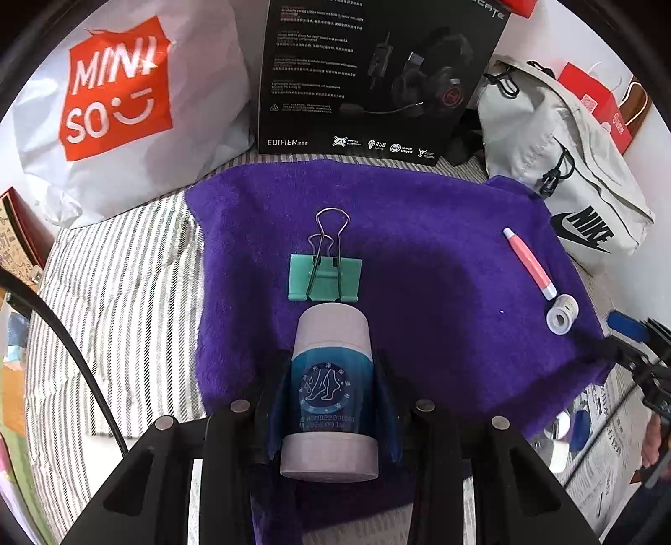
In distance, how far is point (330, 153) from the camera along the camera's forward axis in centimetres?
24.0

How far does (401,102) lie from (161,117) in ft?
0.676

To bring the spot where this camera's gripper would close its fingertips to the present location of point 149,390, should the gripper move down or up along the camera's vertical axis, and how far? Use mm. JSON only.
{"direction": "down", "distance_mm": 23}

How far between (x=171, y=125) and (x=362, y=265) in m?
0.162

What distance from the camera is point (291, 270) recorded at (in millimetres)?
143

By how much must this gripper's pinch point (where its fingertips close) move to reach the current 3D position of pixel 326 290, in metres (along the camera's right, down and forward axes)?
(-0.003, -0.035, 0.019)

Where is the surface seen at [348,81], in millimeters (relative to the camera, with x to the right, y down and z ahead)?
(14, -182, 169)

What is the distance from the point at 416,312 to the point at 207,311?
124mm

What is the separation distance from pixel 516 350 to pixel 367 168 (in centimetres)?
18.5

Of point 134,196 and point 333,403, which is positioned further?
point 134,196

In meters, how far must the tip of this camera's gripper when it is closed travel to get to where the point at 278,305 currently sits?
0.044

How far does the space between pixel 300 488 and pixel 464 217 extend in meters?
0.250

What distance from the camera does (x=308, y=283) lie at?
146 millimetres

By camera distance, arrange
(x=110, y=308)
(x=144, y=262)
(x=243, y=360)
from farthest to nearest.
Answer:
(x=144, y=262) > (x=110, y=308) > (x=243, y=360)

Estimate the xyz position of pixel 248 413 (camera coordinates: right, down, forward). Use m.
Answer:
(-0.026, 0.038, 0.072)

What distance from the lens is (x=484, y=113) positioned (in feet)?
0.748

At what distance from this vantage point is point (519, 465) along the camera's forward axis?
1.80 inches

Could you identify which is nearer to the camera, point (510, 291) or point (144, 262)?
point (144, 262)

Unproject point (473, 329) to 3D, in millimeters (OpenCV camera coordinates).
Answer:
(101, 27, 163)

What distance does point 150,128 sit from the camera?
0.345ft

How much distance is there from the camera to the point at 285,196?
0.168m

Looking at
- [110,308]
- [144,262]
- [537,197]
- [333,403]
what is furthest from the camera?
[537,197]

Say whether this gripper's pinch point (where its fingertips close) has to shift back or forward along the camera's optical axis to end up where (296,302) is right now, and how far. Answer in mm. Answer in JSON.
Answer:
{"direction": "forward", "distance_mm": 20}

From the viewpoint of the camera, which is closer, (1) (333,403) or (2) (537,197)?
(1) (333,403)

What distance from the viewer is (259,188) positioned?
15.9cm

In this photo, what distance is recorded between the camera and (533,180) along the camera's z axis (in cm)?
21.0
